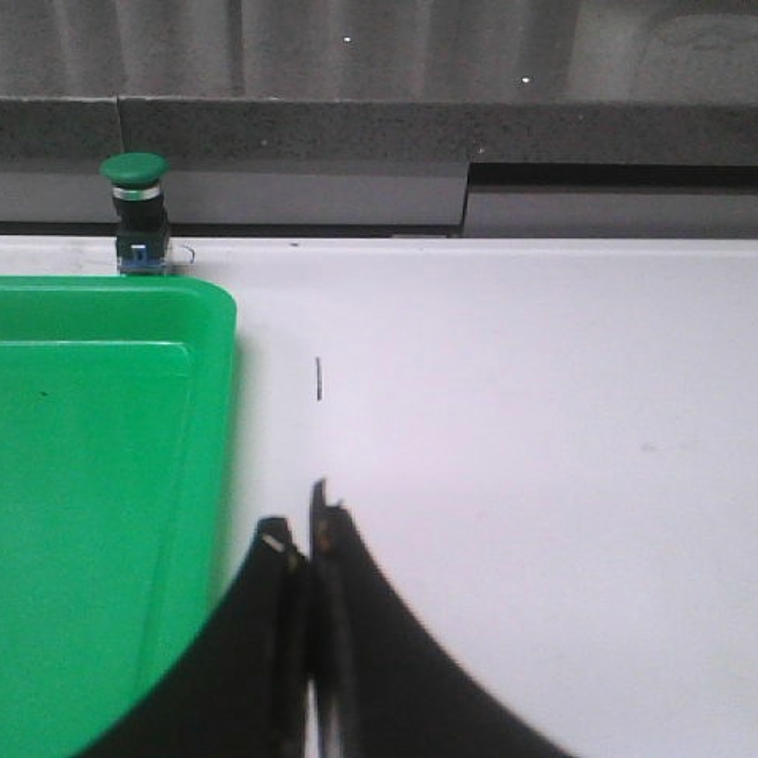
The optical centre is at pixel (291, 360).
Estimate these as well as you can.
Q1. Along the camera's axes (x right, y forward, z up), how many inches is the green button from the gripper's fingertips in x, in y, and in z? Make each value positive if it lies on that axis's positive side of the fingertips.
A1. -3.7, 12.7, 5.5

